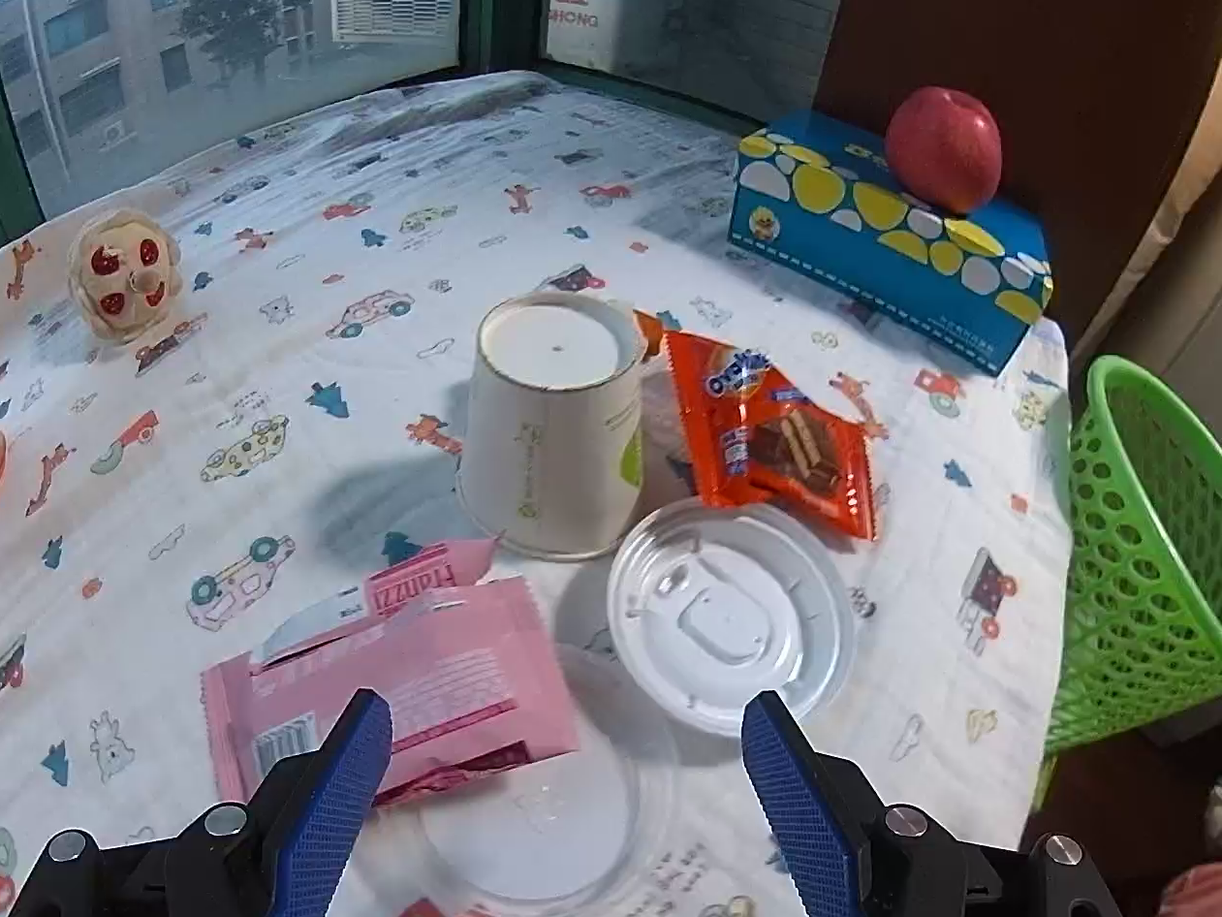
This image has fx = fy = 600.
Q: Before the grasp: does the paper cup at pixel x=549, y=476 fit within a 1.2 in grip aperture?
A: nope
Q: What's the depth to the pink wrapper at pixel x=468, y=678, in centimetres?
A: Approximately 16.6 cm.
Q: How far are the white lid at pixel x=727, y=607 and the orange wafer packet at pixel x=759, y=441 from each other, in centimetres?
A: It's about 6.9 cm.
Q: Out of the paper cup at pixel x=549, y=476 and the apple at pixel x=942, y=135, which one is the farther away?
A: It would be the apple.
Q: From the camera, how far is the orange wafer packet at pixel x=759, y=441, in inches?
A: About 9.1 in from the camera.
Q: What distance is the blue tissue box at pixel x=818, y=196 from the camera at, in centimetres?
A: Looks like 30.8 cm.
